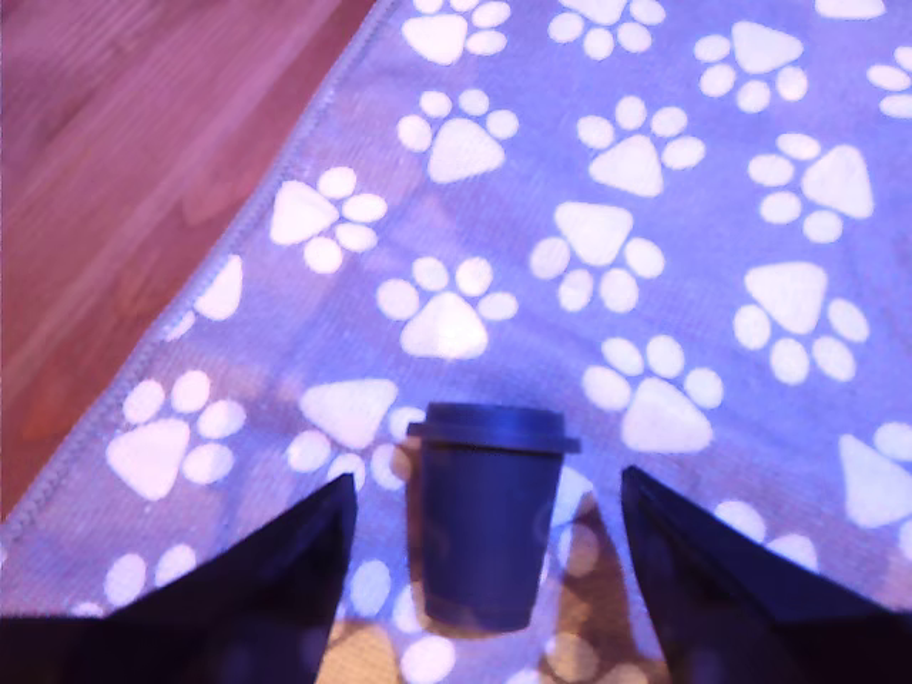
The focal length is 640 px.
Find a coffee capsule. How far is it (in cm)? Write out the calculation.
Pixel: (483, 513)
Edge pixels: (480, 634), (493, 405)
Span in the image = √((493 - 480)² + (634 - 405)²) = 229 px
True span ≈ 4.3 cm
Distance = focal length · true span / span in the image = 640 · 4.3 / 229 = 12.0 cm
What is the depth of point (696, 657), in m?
0.094
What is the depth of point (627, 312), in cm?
16.0
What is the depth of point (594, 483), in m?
0.146
